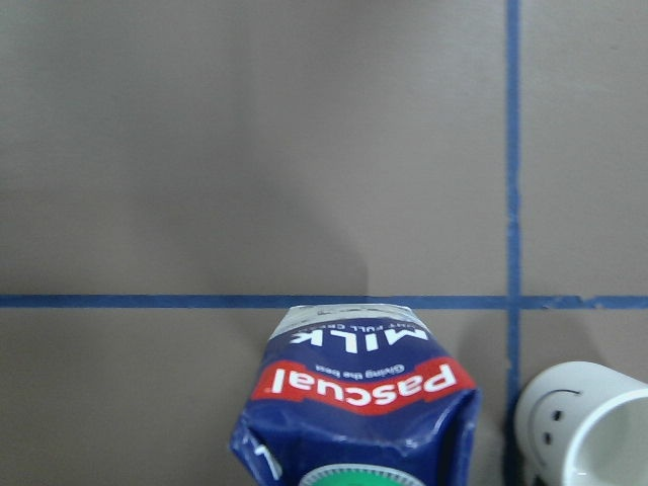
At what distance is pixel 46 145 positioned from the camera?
1.139ft

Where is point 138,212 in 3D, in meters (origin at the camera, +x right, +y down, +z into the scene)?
(-0.137, -0.025, 0.345)

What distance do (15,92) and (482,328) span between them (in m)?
0.385

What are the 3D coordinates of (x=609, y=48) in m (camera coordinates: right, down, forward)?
(0.207, -0.144, 0.341)

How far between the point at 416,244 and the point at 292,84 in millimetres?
148

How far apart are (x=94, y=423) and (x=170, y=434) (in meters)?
0.057

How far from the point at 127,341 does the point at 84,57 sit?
21.2 centimetres

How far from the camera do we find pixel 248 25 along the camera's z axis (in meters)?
0.346

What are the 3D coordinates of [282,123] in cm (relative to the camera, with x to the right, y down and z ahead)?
(-3.0, -9.0, 34.4)

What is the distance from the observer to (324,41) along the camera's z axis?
0.345 meters

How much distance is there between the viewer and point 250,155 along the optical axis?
0.344 m

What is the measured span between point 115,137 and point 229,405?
21.3 cm

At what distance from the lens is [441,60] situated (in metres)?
0.343

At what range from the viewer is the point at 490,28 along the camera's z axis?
1.124ft

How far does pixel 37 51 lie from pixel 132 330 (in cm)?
21.9

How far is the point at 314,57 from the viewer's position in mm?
345

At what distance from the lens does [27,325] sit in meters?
0.346

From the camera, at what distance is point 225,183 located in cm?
34.4
